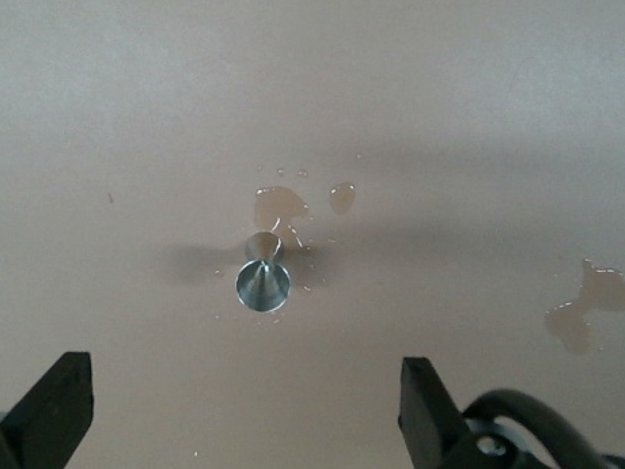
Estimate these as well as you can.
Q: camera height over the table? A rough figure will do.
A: 56 centimetres.
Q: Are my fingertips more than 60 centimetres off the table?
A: No.
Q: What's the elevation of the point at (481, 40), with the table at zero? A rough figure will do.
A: 0 centimetres.
